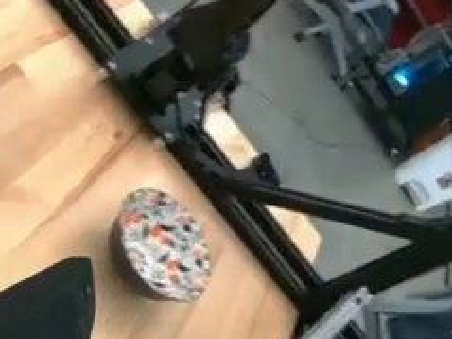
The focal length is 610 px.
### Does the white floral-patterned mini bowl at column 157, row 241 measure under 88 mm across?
no

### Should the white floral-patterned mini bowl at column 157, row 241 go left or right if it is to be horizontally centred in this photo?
right

